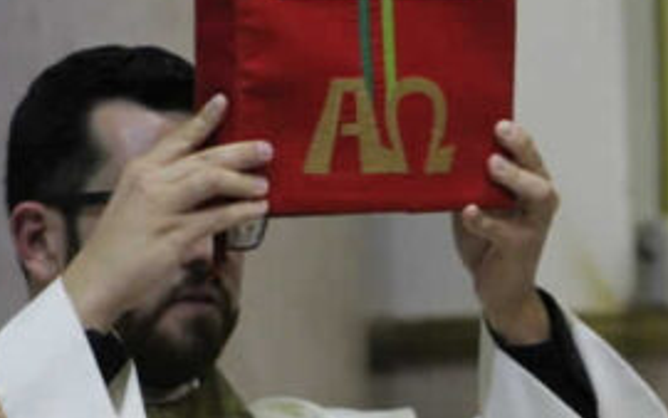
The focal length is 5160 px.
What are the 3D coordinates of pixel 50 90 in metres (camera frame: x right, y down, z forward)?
(-0.34, -0.14, 6.19)

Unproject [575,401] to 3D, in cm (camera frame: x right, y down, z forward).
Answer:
(27, 21, 572)

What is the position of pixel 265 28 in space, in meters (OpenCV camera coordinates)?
(-0.07, -0.18, 5.28)

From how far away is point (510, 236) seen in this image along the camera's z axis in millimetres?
5451

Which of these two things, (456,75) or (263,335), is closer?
(456,75)

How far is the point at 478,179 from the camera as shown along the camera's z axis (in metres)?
5.40

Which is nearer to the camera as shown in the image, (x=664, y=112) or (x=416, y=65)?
(x=416, y=65)

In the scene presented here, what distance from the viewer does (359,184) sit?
17.4 feet

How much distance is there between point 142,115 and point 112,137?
0.06m

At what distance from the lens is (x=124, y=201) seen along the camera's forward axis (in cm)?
537

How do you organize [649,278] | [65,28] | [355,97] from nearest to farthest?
1. [355,97]
2. [65,28]
3. [649,278]

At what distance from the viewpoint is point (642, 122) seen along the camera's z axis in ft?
32.8

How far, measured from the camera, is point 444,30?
5.44 metres

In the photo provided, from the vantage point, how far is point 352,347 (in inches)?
376

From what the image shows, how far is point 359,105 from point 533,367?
0.49 m

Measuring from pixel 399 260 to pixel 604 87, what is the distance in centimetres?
51

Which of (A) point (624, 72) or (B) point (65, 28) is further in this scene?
(A) point (624, 72)

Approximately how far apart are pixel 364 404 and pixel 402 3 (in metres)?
4.22

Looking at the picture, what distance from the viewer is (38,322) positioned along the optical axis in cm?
539

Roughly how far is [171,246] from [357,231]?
433cm

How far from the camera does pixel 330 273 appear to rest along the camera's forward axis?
9403mm

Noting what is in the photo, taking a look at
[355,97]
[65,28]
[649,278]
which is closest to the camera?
[355,97]

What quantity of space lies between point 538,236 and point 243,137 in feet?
1.31
